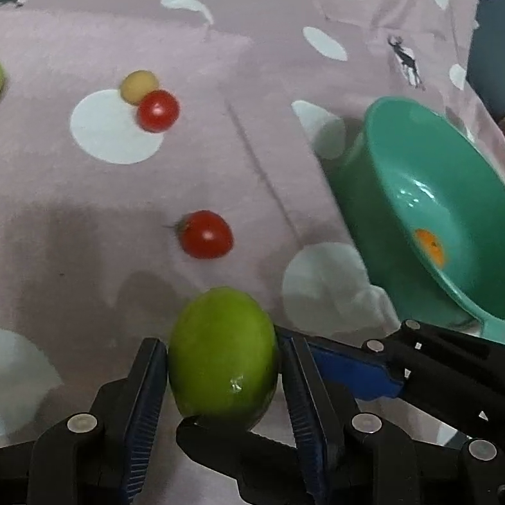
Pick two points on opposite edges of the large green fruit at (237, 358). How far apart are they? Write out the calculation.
Physical size ~ 3.3 cm
Edge pixels: (169, 344), (276, 367)
Size in pixels = sqrt((276 - 169)**2 + (367 - 344)**2) = 109 px
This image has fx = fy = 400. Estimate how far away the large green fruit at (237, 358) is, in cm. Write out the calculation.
Distance = focal length * physical size / size in pixels = 400 * 3.3 / 109 = 12.1 cm
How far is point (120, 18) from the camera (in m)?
0.275
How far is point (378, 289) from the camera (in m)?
0.237
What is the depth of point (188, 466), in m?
0.166
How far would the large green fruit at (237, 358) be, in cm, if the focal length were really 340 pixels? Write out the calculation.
Distance = focal length * physical size / size in pixels = 340 * 3.3 / 109 = 10.3 cm
